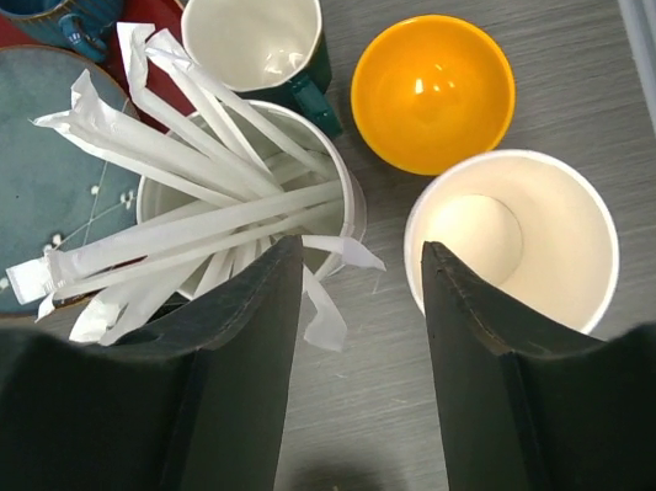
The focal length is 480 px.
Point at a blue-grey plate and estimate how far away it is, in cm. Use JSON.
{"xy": [42, 195], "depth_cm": 38.3}
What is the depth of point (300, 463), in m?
0.368
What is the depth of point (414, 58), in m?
0.356
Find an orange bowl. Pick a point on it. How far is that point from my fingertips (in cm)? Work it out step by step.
Where the fingertips would meet: pixel (359, 253), depth ~ 14.9 cm
Orange bowl: pixel (433, 81), depth ~ 36.1 cm
Ahead = object depth - fingertip depth = 36.1 - 14.9 = 21.2 cm
Right of the fingertips ~ 5.2 cm
Down from the fingertips ~ -10.3 cm
Distance = sqrt(ahead**2 + right**2 + down**2) = sqrt(21.2**2 + 5.2**2 + (-10.3)**2) = 24.1 cm
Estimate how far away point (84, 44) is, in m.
0.346
